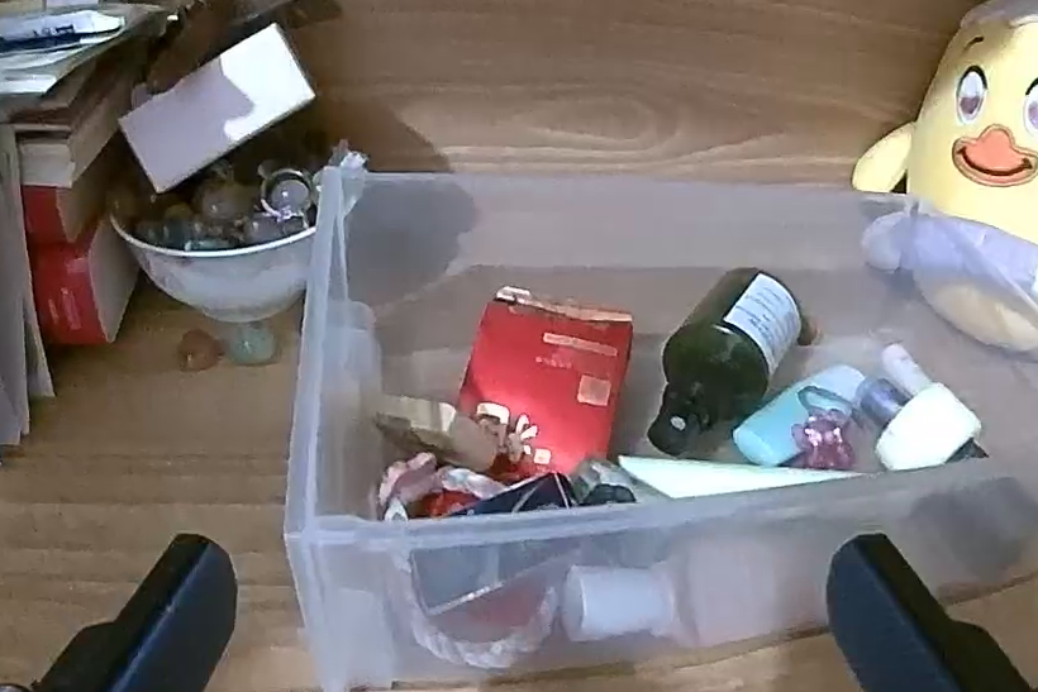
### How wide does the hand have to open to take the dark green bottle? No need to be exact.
Something like 4 centimeters.

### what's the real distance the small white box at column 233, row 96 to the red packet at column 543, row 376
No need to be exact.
16 centimeters or so.

